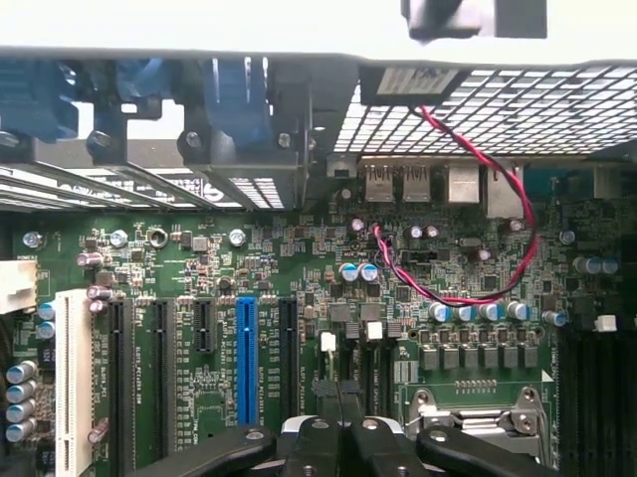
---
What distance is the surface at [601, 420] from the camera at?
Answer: 20.2 cm.
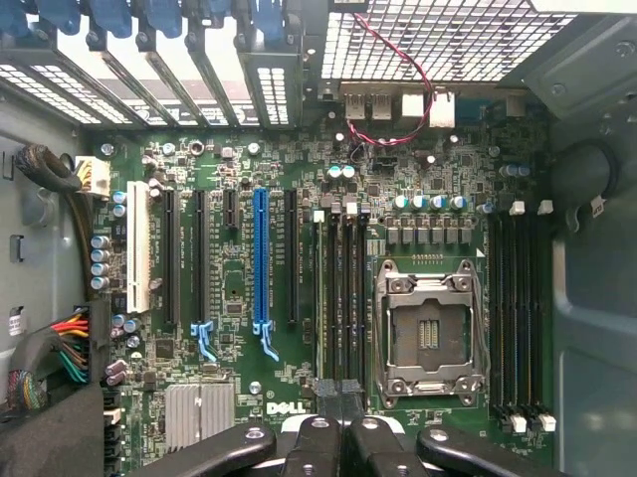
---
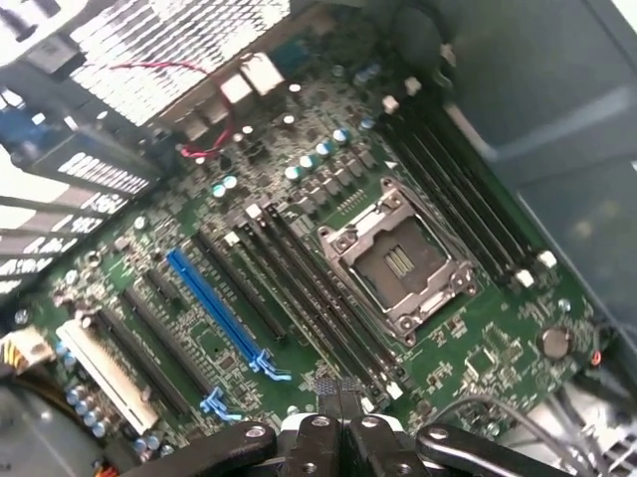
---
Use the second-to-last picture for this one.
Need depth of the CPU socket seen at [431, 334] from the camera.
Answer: 27.5 cm.
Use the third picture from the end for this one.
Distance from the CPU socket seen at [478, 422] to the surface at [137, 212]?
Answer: 20.2 cm.
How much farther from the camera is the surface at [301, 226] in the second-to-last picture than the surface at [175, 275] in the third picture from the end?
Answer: 7.9 cm.
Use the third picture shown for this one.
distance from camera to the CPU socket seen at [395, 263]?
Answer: 27.2 cm.
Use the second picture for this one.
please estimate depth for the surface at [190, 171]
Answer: 27.2 cm.
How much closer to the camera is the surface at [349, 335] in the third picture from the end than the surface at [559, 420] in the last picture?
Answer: 11.6 cm.
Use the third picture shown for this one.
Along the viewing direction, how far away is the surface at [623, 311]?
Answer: 25.7 cm.
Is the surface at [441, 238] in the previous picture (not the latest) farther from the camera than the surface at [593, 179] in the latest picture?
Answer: Yes.
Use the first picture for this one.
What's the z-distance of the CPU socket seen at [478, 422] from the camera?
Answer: 19.6 cm.
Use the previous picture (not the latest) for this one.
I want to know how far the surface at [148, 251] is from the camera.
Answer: 26.6 cm.
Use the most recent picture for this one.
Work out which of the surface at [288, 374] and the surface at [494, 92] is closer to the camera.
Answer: The surface at [494, 92].
